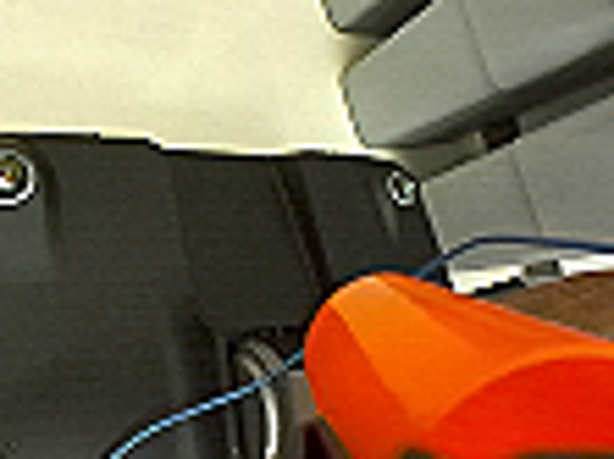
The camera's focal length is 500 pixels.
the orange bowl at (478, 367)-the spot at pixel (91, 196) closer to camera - The orange bowl at (478, 367).
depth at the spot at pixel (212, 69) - 92.8 centimetres.
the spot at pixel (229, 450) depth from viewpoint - 43.4 centimetres.
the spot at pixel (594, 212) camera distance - 82.6 centimetres.
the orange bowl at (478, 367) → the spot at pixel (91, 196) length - 44.6 centimetres.
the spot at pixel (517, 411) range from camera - 15.4 centimetres.
